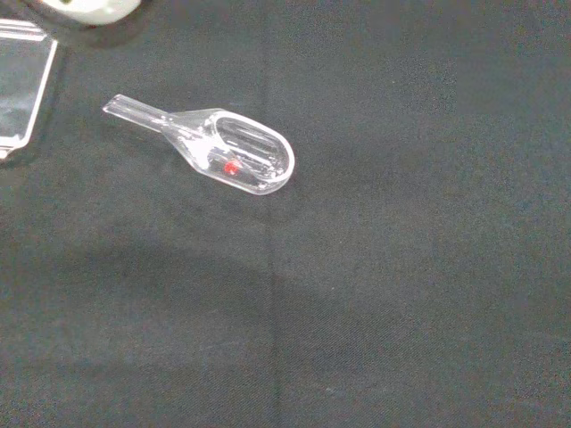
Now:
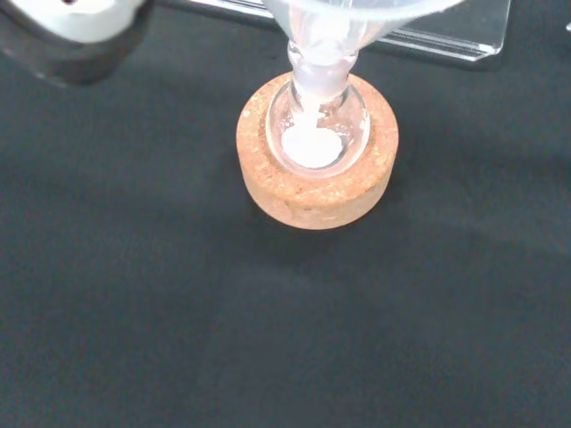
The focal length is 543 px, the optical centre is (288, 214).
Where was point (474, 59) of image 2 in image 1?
[4, 156]
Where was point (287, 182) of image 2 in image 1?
out of view
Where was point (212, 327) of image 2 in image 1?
out of view
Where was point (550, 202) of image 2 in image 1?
[80, 308]
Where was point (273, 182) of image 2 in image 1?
out of view
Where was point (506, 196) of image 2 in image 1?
[26, 312]
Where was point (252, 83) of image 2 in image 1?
out of view
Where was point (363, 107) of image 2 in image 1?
out of view
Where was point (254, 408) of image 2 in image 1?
out of view
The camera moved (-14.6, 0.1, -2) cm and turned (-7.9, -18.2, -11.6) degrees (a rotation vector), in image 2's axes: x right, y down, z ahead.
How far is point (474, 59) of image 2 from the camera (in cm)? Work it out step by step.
In image 1: (4, 156)
Lens distortion: small
Without the rotation = (4, 156) rotated by (7.9, 18.2, 11.6) degrees = (215, 52)
Parallax in x = 215 − 474 = -259 px
Pixels from centre = 215 − 288 = -73 px
Depth = (focal length × move right − pixels from centre × move ahead) / parallax = (543 × (-14.6) − (-73) × (-2)) / (-259) = (-7927.8 − 146) / (-259) = -8073.8 / (-259) = 31.2 cm
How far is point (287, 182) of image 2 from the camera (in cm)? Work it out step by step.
In image 1: out of view, so can't triangulate
Depth by eye ≈ 24.8 cm
